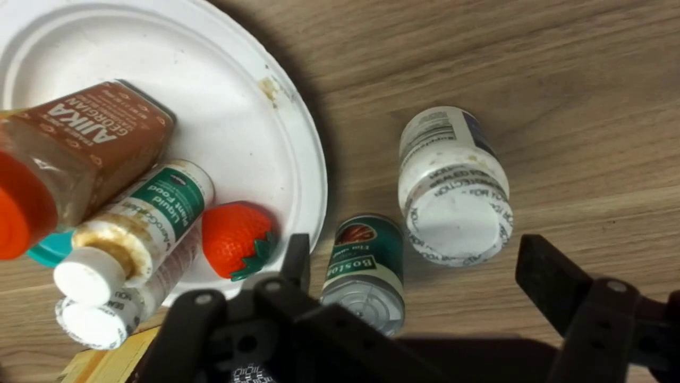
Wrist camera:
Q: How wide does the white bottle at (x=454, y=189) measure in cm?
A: 4.3
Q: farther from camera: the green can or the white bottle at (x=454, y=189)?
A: green can
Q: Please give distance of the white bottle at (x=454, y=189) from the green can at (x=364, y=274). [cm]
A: 7.9
